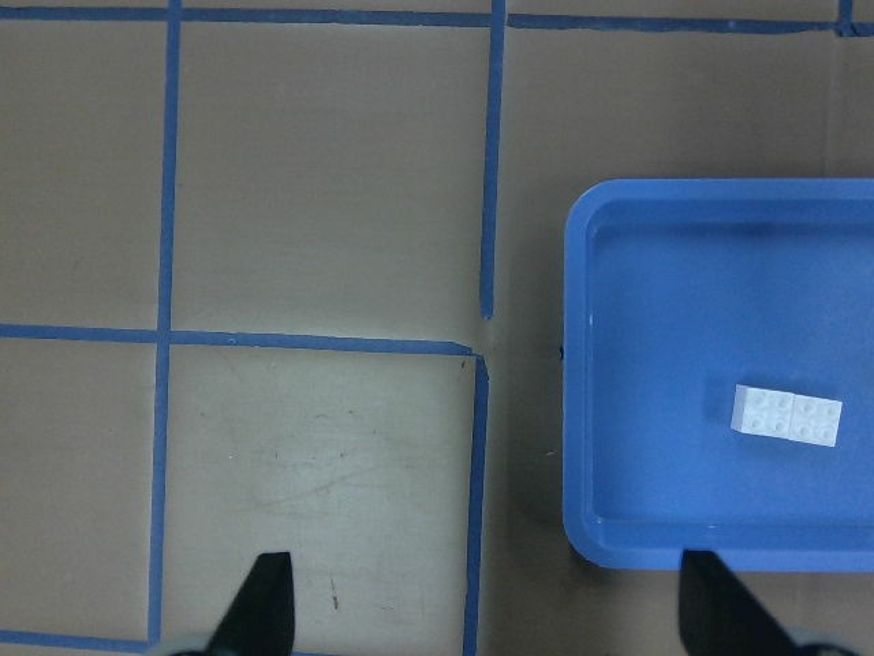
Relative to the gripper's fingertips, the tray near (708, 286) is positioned 181 mm to the right, 58 mm up and 303 mm forward.
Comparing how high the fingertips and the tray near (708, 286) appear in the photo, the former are lower.
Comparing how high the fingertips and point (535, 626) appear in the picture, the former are higher.
